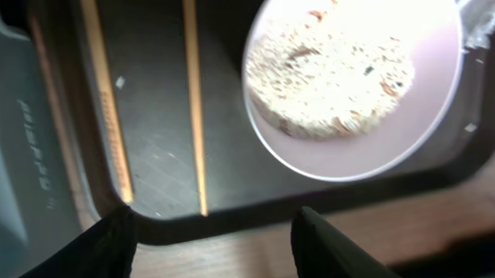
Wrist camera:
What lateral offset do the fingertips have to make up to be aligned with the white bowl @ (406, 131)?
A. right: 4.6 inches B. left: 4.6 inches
A
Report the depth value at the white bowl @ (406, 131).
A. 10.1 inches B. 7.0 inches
B
